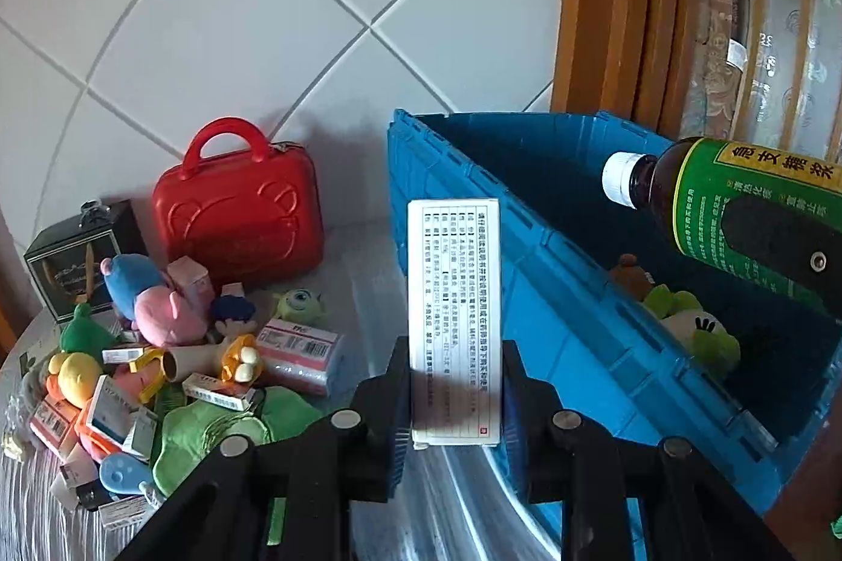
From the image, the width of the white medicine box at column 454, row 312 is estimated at 26mm.
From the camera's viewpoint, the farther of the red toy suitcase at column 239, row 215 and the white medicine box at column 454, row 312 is the red toy suitcase.
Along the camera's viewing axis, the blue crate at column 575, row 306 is 198mm out.
